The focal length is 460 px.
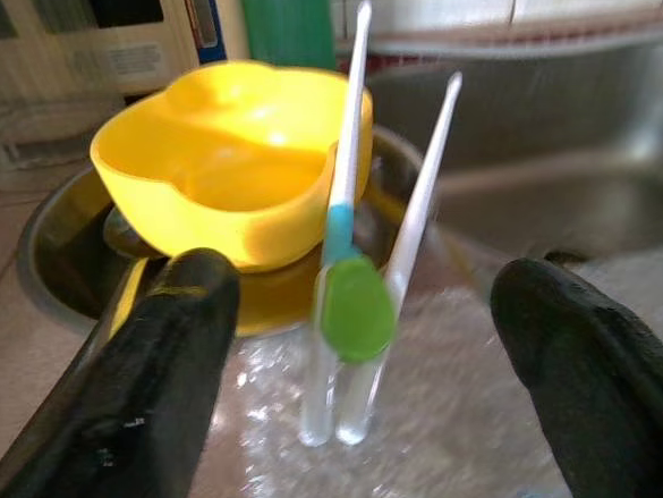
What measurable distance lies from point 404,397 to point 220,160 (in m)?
0.150

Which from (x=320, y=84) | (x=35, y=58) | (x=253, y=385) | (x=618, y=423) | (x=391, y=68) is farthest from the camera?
(x=391, y=68)

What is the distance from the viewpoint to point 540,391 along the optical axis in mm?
82

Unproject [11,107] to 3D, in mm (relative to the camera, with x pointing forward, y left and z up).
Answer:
(252, 176, 78)

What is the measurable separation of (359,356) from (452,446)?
0.114ft

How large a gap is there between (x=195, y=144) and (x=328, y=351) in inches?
5.41

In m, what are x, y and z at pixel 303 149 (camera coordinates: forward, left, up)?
(0.225, 0.014, 0.050)

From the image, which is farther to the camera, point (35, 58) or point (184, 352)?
point (35, 58)

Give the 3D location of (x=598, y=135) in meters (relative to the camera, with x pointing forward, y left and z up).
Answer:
(0.510, -0.306, 0.130)

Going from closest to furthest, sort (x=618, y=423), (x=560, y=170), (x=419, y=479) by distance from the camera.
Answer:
1. (x=618, y=423)
2. (x=419, y=479)
3. (x=560, y=170)

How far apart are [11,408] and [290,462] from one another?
102 mm

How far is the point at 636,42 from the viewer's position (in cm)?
44.6

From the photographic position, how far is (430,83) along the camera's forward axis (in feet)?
1.426

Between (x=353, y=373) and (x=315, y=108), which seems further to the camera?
(x=315, y=108)

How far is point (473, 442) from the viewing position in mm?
119

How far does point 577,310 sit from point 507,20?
0.529 metres

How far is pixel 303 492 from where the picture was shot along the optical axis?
11.3 centimetres

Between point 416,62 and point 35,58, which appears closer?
point 35,58

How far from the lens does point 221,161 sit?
225mm

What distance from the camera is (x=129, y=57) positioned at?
294 mm

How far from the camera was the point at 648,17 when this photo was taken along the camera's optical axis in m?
0.484

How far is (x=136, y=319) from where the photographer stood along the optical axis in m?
0.071
